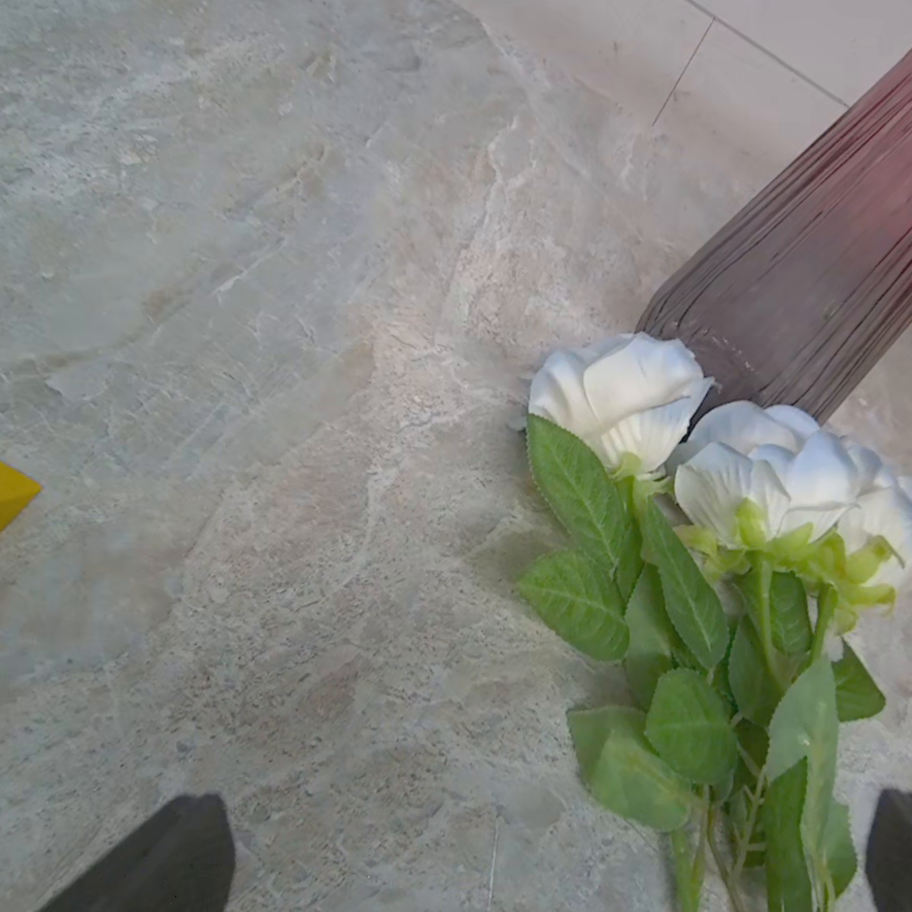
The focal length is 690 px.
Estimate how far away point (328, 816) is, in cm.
19.4
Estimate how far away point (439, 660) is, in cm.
23.0
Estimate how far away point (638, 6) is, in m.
0.480
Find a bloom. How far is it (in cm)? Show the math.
Position in the image: (617, 391)
Opposite edges: (564, 349), (683, 431)
Size in the image = sqrt((683 - 564)^2 + (431 - 349)^2) = 145 px
True size ≈ 5.6 cm
Depth = focal length * true size / size in the image = 690 * 5.6 / 145 = 26.6 cm
